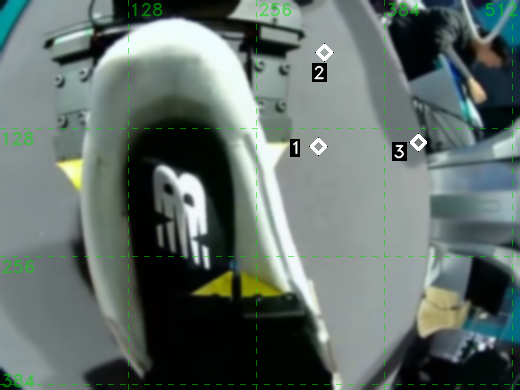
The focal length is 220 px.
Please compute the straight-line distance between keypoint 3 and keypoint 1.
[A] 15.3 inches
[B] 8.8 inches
B
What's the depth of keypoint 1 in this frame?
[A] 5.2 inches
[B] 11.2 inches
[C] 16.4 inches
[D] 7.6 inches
D
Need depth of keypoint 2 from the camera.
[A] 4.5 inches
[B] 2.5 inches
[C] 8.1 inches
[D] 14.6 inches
C
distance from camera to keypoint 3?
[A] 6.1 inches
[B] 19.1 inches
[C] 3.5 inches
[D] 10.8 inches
D
